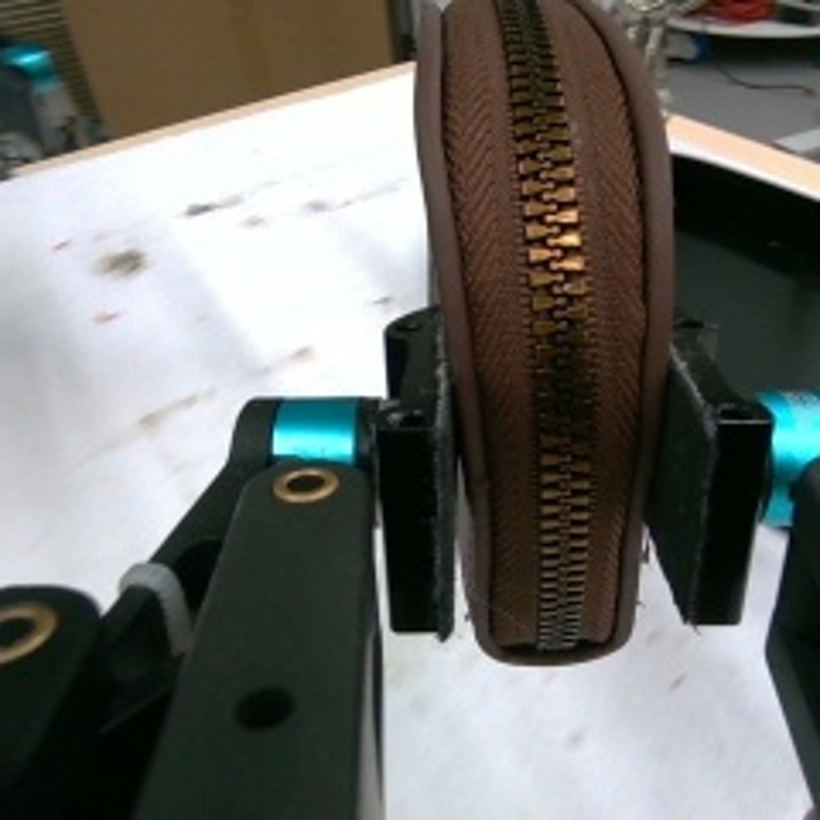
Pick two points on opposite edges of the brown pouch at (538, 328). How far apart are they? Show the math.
True span ≈ 2.7 cm
Endpoints: (445, 338), (670, 314)
Span in pixels = √((670 − 445)² + (338 − 314)²) = 226 px
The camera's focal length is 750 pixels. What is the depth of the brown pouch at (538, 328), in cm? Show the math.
Depth = focal length × true span ÷ span in pixels = 750 × 2.7 ÷ 226 = 9.0 cm
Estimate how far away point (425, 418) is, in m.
0.082
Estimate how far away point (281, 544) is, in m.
0.063
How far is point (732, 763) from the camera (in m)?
0.183
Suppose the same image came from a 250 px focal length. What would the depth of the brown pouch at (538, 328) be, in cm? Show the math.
Depth = focal length × true span ÷ span in pixels = 250 × 2.7 ÷ 226 = 3.0 cm
